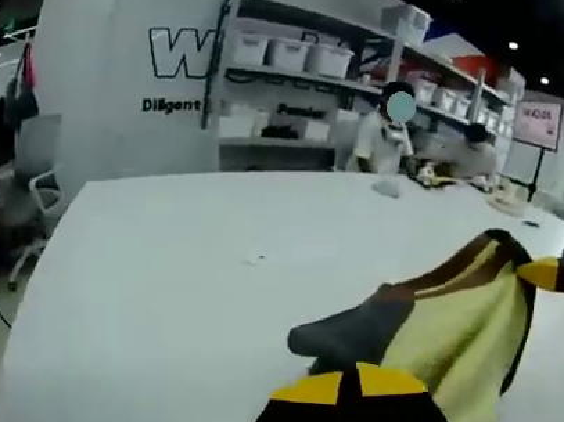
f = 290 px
- camera-to-point (x=344, y=96) distance: 307cm
- point (x=539, y=114) to point (x=344, y=96) dist: 206cm
- measured depth of point (x=227, y=60): 185cm
- 3D dist point (x=144, y=25) to point (x=227, y=60): 101cm
- z offset point (x=287, y=165) from point (x=144, y=25): 98cm
- point (x=539, y=114) camera distance: 145cm
